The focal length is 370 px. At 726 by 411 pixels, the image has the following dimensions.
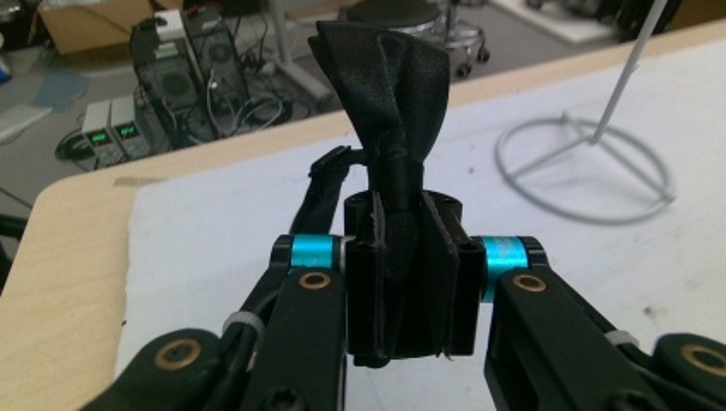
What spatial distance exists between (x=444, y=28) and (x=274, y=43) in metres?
0.857

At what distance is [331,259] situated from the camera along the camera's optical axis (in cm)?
8.2

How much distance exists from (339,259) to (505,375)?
40mm

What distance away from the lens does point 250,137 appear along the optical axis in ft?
1.295

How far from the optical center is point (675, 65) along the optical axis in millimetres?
433

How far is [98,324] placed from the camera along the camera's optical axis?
248 millimetres

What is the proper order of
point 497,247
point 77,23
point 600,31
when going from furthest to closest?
point 600,31
point 77,23
point 497,247

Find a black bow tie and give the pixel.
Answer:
(384, 77)

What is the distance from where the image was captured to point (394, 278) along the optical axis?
8.3 cm

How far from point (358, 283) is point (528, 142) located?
31.3 centimetres

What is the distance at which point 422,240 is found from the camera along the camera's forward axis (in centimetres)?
8.7

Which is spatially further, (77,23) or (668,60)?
(77,23)

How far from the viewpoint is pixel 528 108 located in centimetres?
38.0

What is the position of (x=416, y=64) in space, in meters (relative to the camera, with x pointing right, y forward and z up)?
(0.013, 0.091, 0.035)

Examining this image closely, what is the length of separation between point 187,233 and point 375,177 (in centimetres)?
23.4

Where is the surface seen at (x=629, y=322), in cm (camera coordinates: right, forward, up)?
(15.7, 21.7, -6.9)

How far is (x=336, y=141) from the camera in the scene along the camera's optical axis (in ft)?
1.161

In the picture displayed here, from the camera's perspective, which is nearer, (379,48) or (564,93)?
(379,48)
